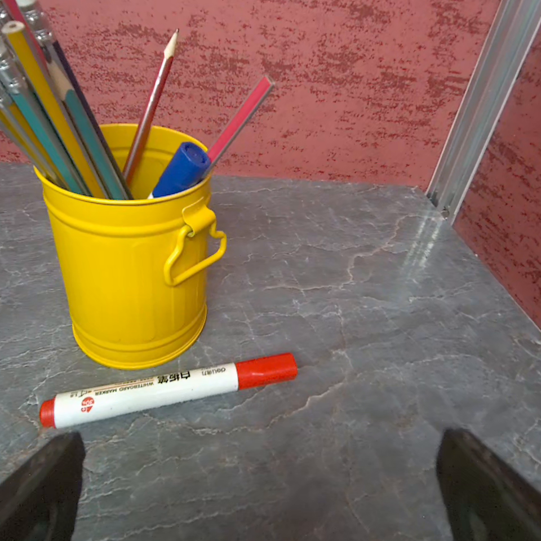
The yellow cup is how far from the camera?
191 millimetres
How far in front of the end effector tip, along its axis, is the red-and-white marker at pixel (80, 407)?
83 millimetres
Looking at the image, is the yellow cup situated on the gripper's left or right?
left
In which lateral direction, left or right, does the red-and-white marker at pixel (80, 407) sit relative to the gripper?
left
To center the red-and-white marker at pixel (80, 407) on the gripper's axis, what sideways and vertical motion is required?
left 96 millimetres and down 79 millimetres
